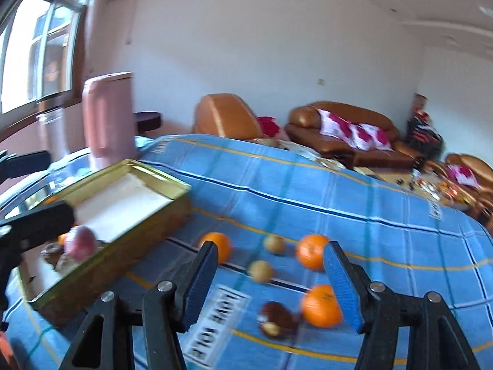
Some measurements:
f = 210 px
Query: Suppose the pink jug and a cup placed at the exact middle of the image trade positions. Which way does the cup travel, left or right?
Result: Left
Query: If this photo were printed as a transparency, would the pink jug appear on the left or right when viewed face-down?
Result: Right
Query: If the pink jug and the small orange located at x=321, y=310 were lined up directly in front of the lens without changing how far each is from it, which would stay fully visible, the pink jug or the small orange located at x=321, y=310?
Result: The small orange
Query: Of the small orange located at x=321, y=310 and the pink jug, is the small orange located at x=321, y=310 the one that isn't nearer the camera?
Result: No
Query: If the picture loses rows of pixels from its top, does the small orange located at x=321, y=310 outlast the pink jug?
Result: Yes
